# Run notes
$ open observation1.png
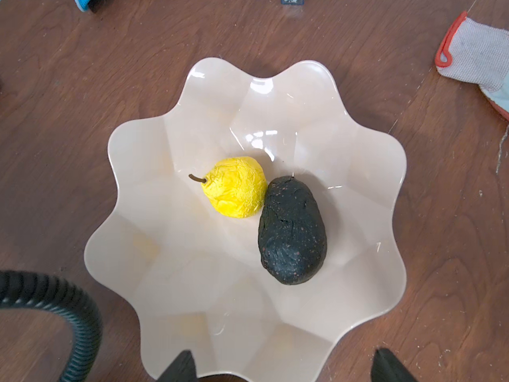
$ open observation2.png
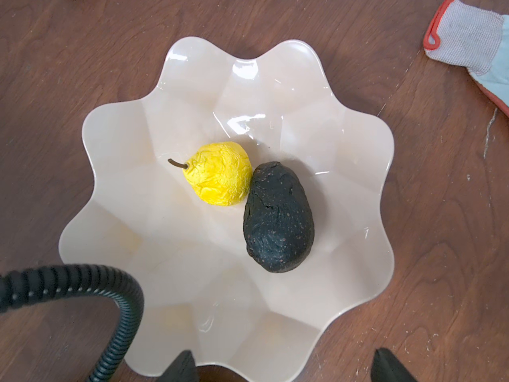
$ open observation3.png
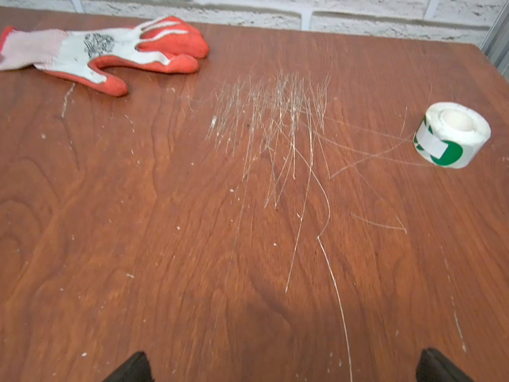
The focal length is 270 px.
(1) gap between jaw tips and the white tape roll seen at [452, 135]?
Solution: approx. 220 mm
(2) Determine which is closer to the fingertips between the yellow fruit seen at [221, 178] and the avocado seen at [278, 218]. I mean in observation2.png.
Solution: the avocado
